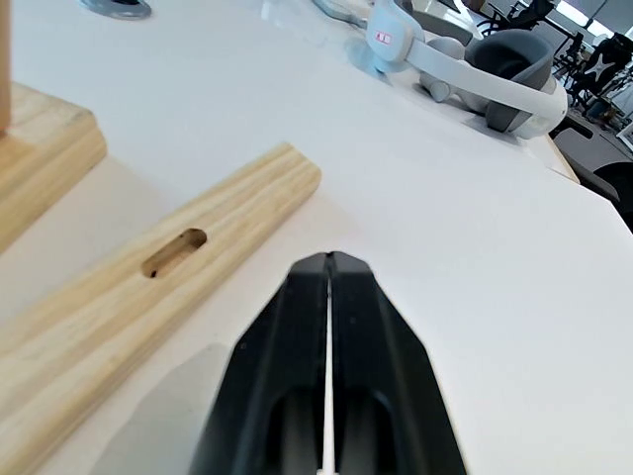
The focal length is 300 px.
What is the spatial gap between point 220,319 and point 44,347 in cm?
5.8

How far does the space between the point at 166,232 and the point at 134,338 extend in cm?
4.6

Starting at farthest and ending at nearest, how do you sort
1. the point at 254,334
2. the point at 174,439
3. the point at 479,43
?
1. the point at 479,43
2. the point at 174,439
3. the point at 254,334

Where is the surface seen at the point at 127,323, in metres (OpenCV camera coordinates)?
(-0.068, 0.025, 0.104)

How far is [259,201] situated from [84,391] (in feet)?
0.353

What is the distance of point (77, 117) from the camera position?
14.5cm

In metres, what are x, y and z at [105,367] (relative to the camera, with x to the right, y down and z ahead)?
(-0.069, 0.037, 0.096)

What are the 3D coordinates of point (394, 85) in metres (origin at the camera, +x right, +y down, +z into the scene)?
(0.096, -0.221, 0.402)

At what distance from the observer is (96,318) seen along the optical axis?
0.101 m

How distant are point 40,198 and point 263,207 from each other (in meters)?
0.095

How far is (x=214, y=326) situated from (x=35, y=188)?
92 millimetres

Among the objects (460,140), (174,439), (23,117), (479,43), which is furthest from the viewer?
(479,43)

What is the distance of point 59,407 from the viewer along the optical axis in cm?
8.6

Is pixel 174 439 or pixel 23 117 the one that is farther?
pixel 23 117

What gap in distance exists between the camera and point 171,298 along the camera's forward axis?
11.4cm

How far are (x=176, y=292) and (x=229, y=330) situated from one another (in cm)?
3.0

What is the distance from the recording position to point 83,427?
98 mm

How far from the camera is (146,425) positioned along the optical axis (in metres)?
0.104

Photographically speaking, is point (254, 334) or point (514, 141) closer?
point (254, 334)

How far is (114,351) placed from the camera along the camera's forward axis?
9.9 centimetres

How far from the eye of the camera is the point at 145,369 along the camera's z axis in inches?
4.44

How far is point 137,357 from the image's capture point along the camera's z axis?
0.350 ft

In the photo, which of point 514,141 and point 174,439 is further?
point 514,141
